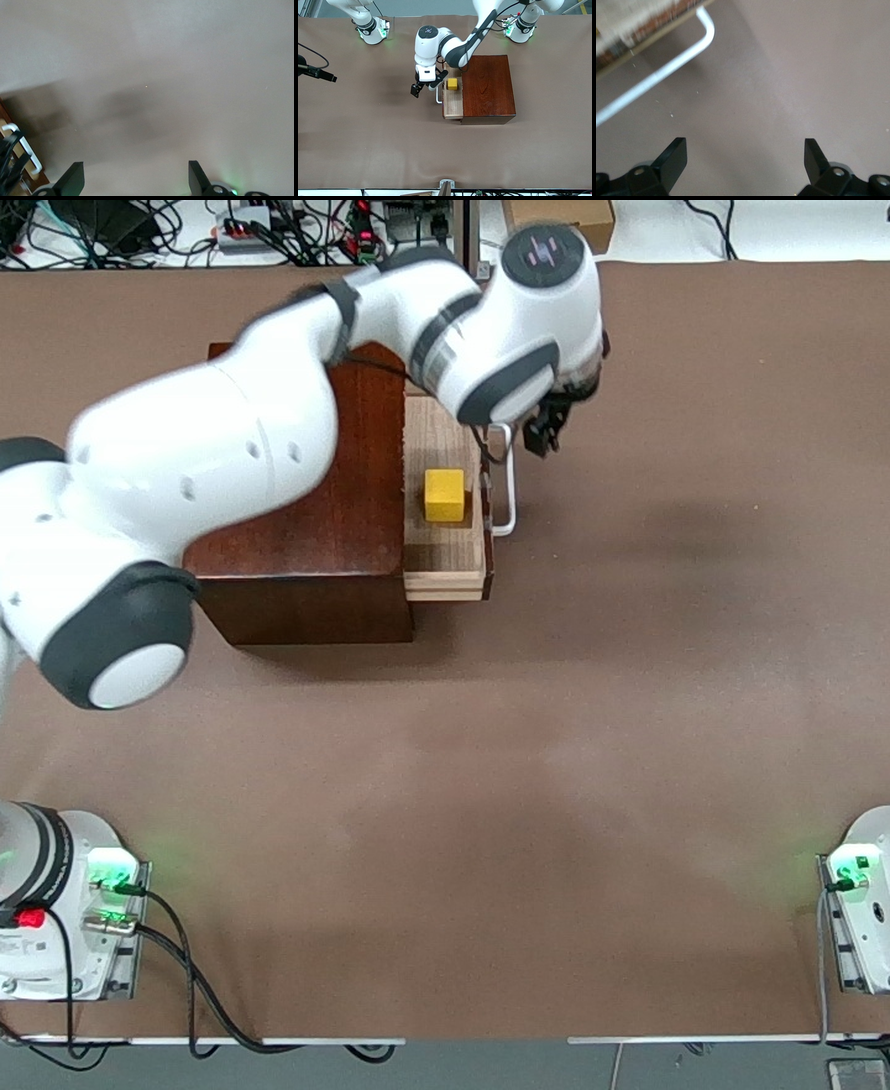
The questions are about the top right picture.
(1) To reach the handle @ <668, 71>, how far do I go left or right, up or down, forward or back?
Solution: left 131 millimeters / up 52 millimeters / forward 157 millimeters
